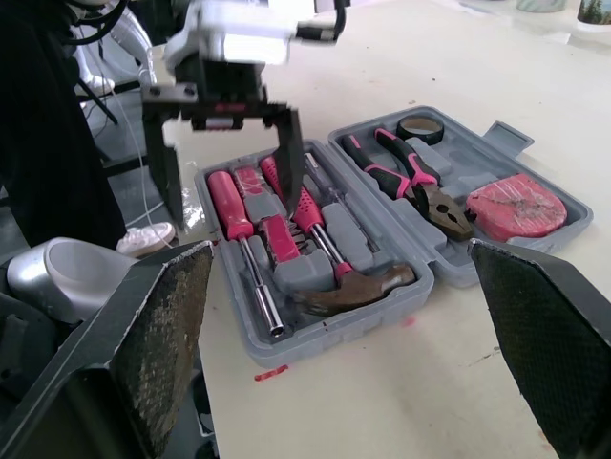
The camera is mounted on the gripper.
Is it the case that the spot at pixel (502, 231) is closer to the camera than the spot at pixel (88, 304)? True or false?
true
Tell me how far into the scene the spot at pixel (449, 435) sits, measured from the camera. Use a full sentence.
The estimated depth of the spot at pixel (449, 435) from the camera is 0.177 m.
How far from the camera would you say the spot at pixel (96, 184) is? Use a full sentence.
The z-distance from the camera to the spot at pixel (96, 184) is 0.921 m.
